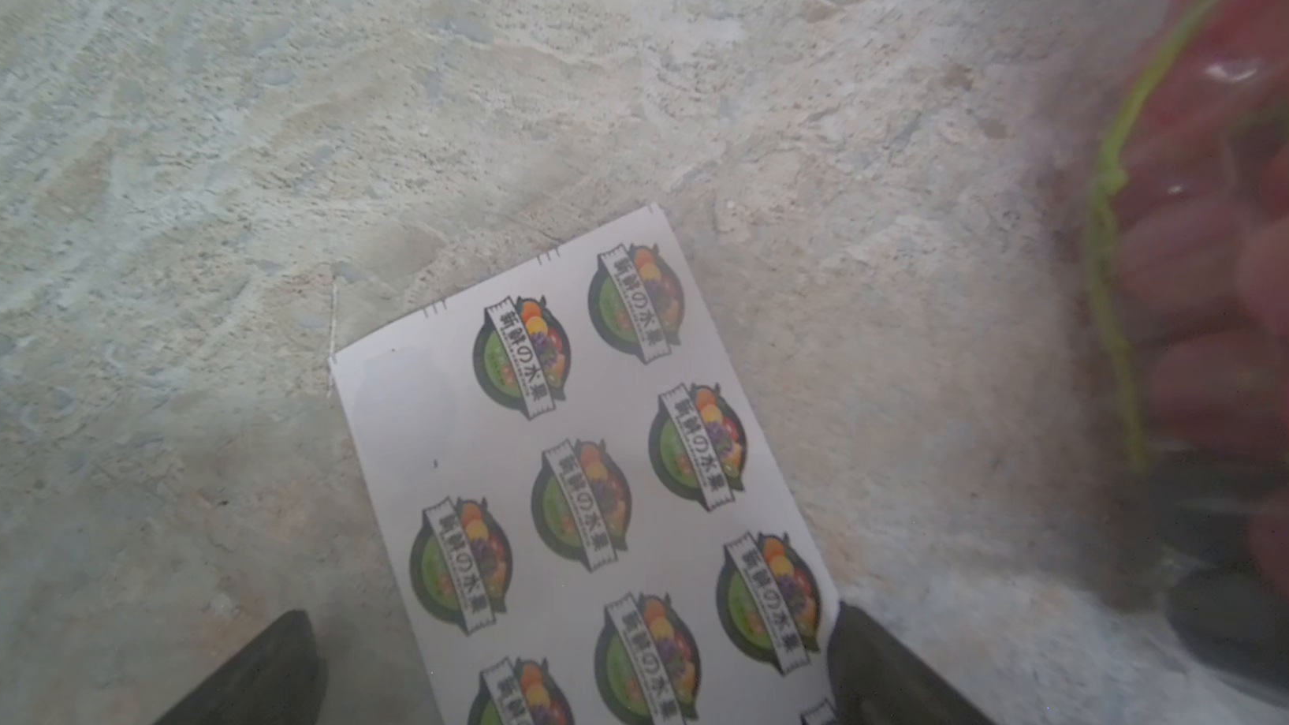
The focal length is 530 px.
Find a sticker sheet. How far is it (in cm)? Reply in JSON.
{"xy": [612, 573], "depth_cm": 9.7}
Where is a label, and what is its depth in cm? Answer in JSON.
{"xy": [675, 399], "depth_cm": 10.3}
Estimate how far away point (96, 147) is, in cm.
11.9
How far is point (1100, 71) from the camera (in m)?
0.12
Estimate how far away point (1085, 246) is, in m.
0.11
